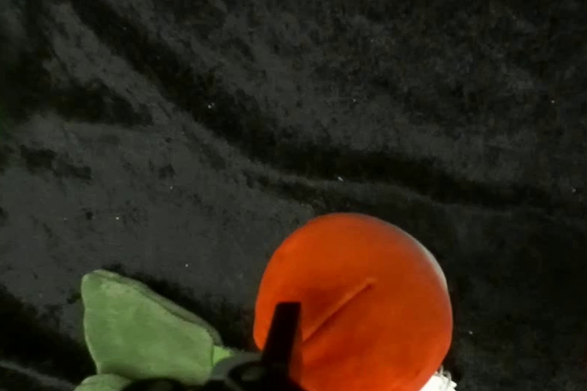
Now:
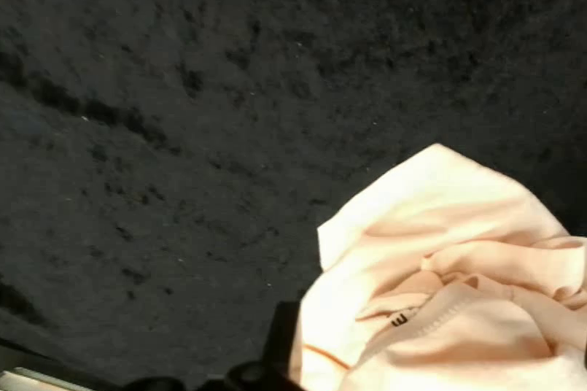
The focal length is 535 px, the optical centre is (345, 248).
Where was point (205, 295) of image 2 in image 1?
[506, 377]
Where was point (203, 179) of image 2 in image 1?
[496, 228]
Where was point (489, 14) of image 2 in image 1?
out of view
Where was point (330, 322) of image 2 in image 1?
out of view
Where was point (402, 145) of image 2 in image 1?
out of view
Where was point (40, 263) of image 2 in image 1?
hidden
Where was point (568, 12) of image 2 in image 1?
out of view
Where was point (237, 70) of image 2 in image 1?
[534, 80]
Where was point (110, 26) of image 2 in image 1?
[368, 66]
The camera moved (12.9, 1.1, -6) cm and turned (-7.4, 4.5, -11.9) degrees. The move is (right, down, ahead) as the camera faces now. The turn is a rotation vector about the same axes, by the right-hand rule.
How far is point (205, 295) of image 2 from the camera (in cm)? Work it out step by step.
Match in image 1: (506, 377)
Lens distortion: small
Without the rotation = (506, 377) rotated by (7.4, -4.5, 11.9) degrees = (436, 329)
Shift in x = 436 - 205 = 231 px
Pixels from centre = 436 - 345 = 91 px
Depth = (focal length * move right - pixels from centre * move ahead) / shift = (535 * 12.9 - 91 * (-6)) / 231 = (6901.5 - (-546)) / 231 = 7447.5 / 231 = 32.2 cm
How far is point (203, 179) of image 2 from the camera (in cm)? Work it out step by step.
Match in image 1: (496, 228)
Lens distortion: small
Without the rotation = (496, 228) rotated by (7.4, -4.5, 11.9) degrees = (461, 187)
Shift in x = 461 - 203 = 258 px
Pixels from centre = 461 - 345 = 116 px
Depth = (focal length * move right - pixels from centre * move ahead) / shift = (535 * 12.9 - 116 * (-6)) / 258 = (6901.5 - (-696)) / 258 = 7597.5 / 258 = 29.4 cm
